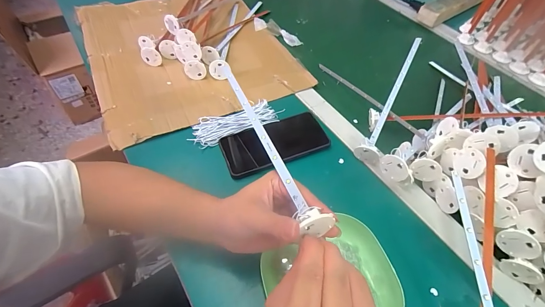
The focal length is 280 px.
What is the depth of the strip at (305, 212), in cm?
33.0
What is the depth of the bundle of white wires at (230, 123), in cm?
47.0
